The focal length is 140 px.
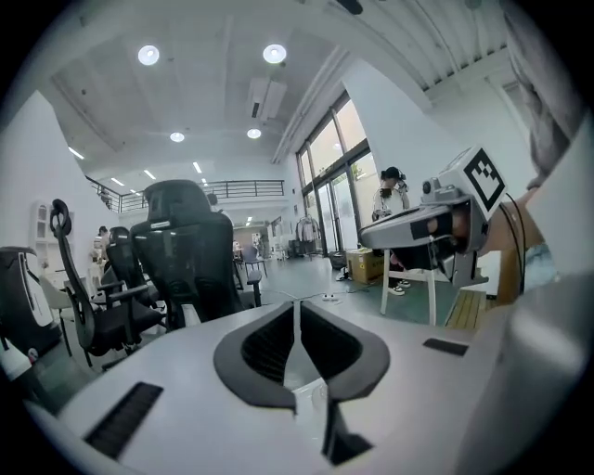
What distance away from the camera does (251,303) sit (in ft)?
2.76

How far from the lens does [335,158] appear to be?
11.485ft

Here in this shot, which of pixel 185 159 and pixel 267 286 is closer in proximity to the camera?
pixel 267 286

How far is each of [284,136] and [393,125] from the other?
3.82m

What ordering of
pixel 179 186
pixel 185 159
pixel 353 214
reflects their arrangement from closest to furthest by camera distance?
pixel 179 186
pixel 353 214
pixel 185 159

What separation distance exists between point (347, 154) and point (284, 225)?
3.37 meters

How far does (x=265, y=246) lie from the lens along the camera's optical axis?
521.7 centimetres

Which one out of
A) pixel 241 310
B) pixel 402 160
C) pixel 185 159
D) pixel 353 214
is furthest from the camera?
pixel 185 159

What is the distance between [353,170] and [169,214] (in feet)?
11.90

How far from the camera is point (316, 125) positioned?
12.872 ft

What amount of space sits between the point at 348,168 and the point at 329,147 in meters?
1.05

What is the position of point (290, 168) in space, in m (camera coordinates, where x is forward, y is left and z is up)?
(5.210, 0.228, 2.657)

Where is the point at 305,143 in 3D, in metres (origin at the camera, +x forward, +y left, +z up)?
(4.590, -0.332, 3.389)

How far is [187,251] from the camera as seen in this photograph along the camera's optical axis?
483 millimetres

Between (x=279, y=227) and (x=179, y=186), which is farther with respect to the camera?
(x=279, y=227)

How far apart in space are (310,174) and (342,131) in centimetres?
183.4

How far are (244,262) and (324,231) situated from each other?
8.677ft

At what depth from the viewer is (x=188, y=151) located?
4.16 metres

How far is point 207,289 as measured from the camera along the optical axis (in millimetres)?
555

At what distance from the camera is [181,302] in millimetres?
469

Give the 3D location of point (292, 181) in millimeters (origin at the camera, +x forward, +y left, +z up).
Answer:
(5220, 152, 2106)

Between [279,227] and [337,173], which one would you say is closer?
[337,173]

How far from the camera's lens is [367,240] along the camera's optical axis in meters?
0.15
